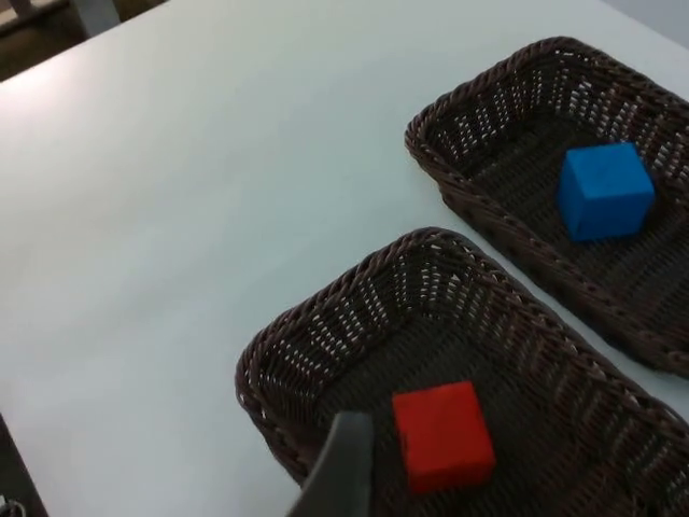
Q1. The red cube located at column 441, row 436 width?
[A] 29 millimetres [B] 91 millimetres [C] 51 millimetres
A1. C

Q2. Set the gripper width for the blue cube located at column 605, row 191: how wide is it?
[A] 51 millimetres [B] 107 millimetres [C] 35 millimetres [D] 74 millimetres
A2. D

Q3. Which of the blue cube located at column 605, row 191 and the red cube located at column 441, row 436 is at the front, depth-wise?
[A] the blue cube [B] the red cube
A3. B

